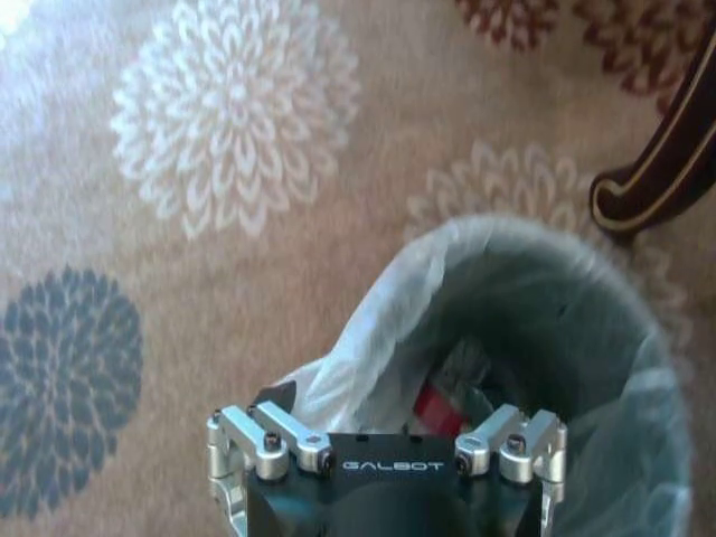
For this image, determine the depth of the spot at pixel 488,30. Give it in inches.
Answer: About 27.3 in.
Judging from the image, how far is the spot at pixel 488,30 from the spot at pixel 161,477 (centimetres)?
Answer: Estimated: 77.7 cm.
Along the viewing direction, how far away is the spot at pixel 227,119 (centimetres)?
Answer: Looks like 63.9 cm.
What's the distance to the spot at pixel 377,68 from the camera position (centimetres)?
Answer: Somewhere near 67.5 cm.
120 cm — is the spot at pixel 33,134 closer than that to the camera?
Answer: yep
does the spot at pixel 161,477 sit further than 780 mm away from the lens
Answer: nope
